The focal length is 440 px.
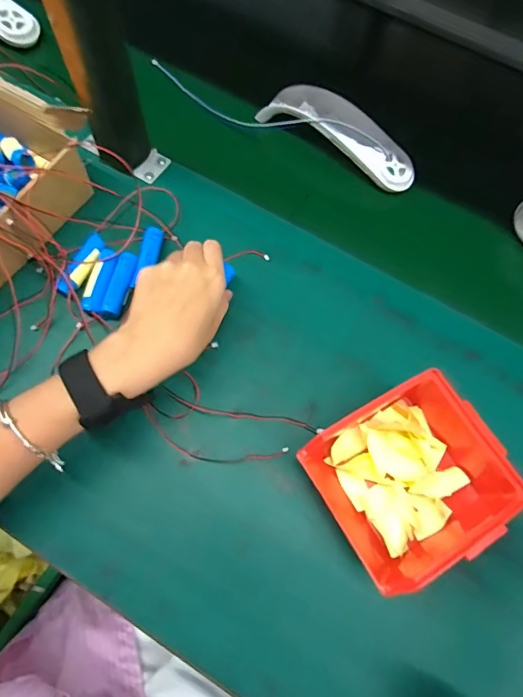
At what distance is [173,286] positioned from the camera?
1.133ft

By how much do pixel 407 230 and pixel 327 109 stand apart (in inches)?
6.89

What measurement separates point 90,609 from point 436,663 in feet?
1.111

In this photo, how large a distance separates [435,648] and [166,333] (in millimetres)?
394

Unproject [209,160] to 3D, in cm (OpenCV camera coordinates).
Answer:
(-7.0, -25.4, 58.8)

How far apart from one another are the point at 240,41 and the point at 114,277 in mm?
1064

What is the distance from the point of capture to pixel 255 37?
116.1 cm

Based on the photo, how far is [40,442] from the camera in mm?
304

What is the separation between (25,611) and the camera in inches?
18.73

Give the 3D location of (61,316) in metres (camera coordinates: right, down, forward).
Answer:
(-0.193, -0.031, 0.422)

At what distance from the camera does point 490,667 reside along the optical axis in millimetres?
381

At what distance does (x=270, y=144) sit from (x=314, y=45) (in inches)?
31.91

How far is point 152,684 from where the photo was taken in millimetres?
376

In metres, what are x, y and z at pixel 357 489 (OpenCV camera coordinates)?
(0.082, 0.120, 0.373)

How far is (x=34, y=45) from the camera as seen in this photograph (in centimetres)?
57.0

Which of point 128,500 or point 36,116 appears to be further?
point 36,116

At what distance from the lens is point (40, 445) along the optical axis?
0.999 feet

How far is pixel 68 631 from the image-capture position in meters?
0.408

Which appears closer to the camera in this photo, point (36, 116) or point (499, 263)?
point (36, 116)

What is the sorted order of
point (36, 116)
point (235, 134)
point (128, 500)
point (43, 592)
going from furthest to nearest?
1. point (235, 134)
2. point (43, 592)
3. point (36, 116)
4. point (128, 500)

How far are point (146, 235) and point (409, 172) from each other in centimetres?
30.2

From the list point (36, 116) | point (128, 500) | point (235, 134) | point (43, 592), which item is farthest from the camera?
point (235, 134)

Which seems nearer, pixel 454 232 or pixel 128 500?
pixel 128 500
